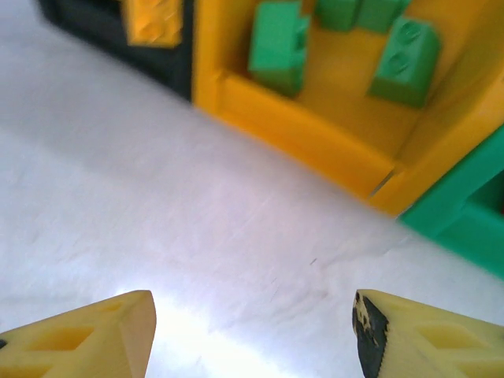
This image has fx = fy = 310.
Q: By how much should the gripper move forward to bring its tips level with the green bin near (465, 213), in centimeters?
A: 4.1
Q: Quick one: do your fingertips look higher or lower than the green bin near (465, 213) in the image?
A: lower
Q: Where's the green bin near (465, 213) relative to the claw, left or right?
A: right
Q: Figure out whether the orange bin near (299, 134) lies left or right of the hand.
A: right
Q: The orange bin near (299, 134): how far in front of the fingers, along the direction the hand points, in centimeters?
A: 7.8
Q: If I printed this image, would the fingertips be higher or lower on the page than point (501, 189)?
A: lower
